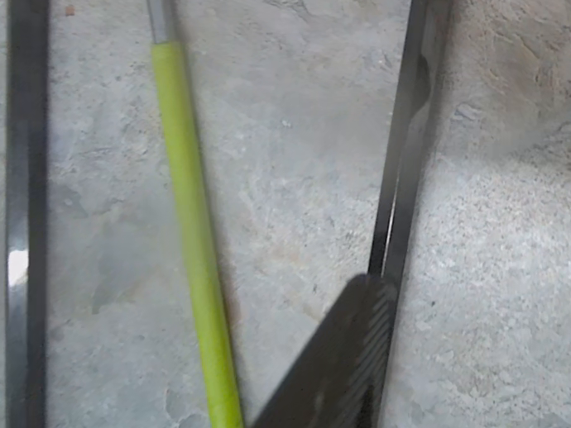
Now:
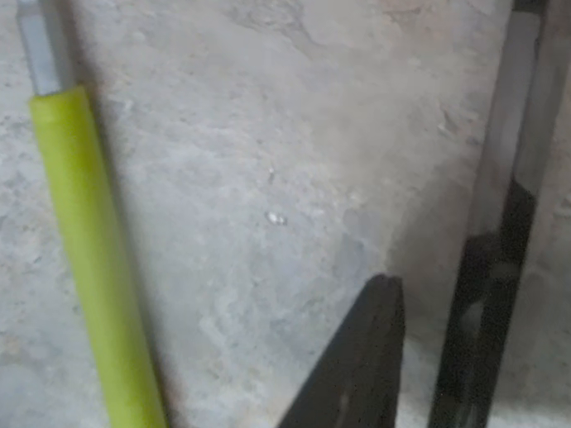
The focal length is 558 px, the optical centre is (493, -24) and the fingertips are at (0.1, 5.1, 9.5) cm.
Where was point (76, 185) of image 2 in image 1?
[173, 97]
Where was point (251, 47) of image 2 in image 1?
[274, 17]
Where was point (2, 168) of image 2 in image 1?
[129, 94]
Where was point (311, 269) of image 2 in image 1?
[306, 156]
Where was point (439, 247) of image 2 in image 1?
[380, 140]
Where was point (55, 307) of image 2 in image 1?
[153, 183]
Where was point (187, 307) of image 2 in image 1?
[232, 183]
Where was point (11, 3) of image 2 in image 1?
out of view
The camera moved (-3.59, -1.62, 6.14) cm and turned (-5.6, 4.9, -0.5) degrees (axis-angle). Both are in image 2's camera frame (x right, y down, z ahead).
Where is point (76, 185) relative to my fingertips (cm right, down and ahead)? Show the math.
In image 1: (173, 97)
Lens distortion: small
Corrected for the turn = (173, 97) rotated by (5.6, -4.9, 0.5) degrees = (111, 43)
Parallax in y = 43 - 185 = -142 px
Pixels from centre = 43 - (-24) = 67 px
Depth = (focal length × move down - pixels from centre × move ahead) / parallax = (558 × (-1.62) - 67 × 6.14) / (-142) = (-903.96 - 411.38) / (-142) = -1315.34 / (-142) = 9.3 cm
Right of the camera ≈ -6.9 cm
Down from the camera ≈ 3.2 cm
Offset = (right, down, depth) - fingertips = (-6.9, 3.2, 9.3) - (0.1, 5.1, 9.5) = (-7.0, -1.9, -0.2) cm
Is that point where the fingertips would close? no
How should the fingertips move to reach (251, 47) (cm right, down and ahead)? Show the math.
In image 1: (274, 17)
Lens distortion: small
Corrected for the turn = (274, 17) rotated by (5.6, -4.9, 0.5) degrees = (217, -39)
Parallax in y = -39 - 47 = -86 px
Pixels from centre = -39 - (-24) = -15 px
Depth = (focal length × move down - pixels from centre × move ahead) / parallax = (558 × (-1.62) - (-15) × 6.14) / (-86) = (-903.96 - (-92.1)) / (-86) = -811.86 / (-86) = 9.4 cm
Right of the camera = (x - centre x) × depth / focal length = (251 - 493) × 9.4 / 558 = -4.1 cm
Down from the camera = (y - centre y) × depth / focal length = (47 - (-24)) × 9.4 / 558 = 1.2 cm
Offset = (right, down, depth) - fingertips = (-4.1, 1.2, 9.4) - (0.1, 5.1, 9.5) = (-4.2, -3.9, -0.1) cm
Is that point where the fingertips would close? no
